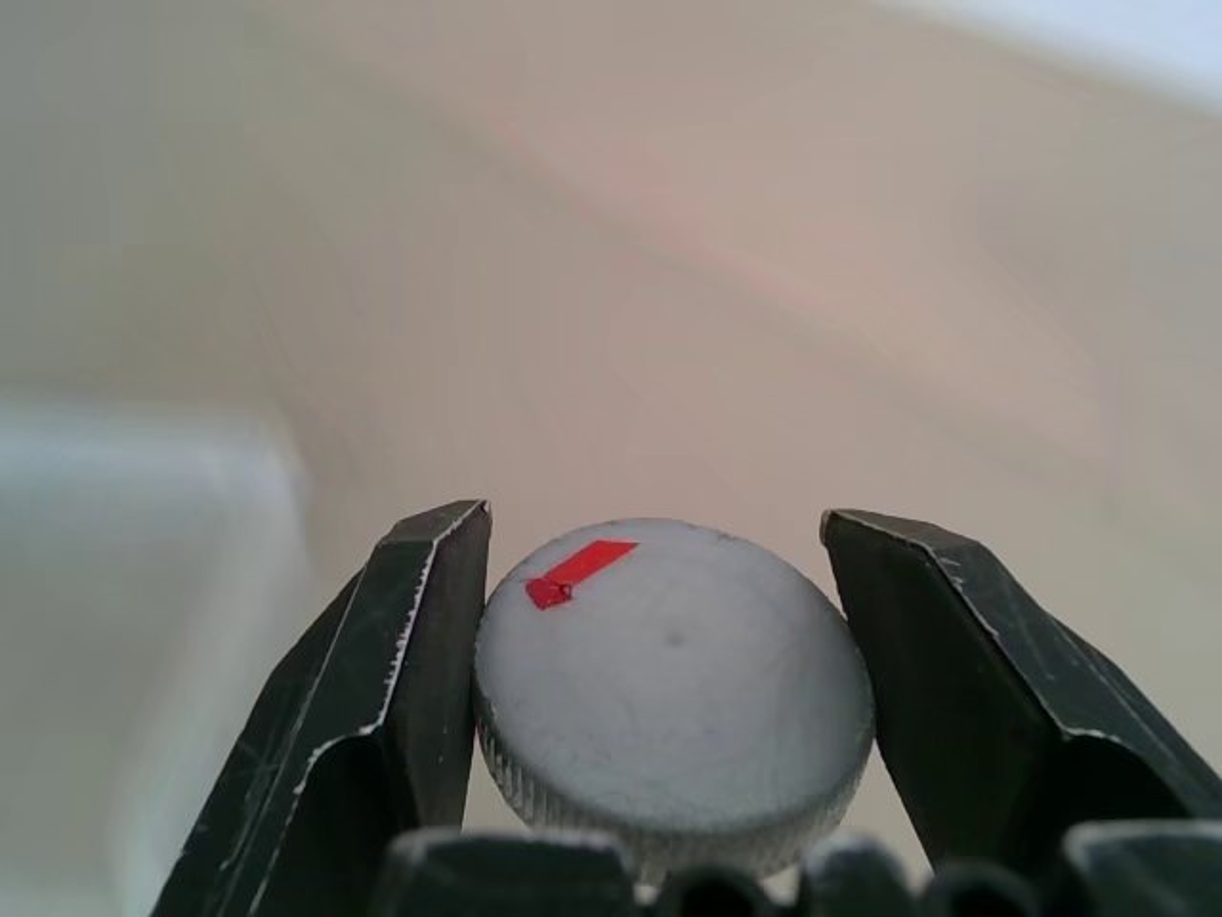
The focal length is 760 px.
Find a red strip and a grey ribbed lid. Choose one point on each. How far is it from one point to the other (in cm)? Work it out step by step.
Red strip: at (548, 591), depth ≈ 8.9 cm
Grey ribbed lid: at (680, 707), depth ≈ 7.7 cm
Gap in the image plane ≈ 1.7 cm
Depth gap = 8.9 - 7.7 = 1.2 cm
Total distance = √(gap in the image plane² + depth gap²) = √(1.7² + 1.2²) = 2.1 cm
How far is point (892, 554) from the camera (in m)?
0.083
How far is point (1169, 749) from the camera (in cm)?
5.8
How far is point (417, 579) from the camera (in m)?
0.072
